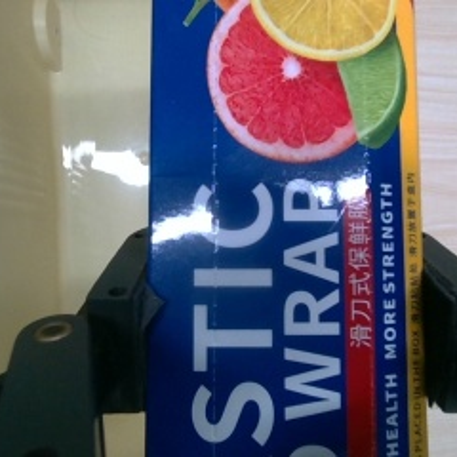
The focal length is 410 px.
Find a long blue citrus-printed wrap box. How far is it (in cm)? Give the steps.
Pixel: (286, 370)
Opposite edges: (151, 228), (419, 228)
Span in the image = 419 - 151 = 268 px
True span: about 5.2 cm
Depth = focal length * true span / span in the image = 410 * 5.2 / 268 = 8.0 cm
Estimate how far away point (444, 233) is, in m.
0.378
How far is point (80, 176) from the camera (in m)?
0.322
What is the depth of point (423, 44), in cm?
37.3
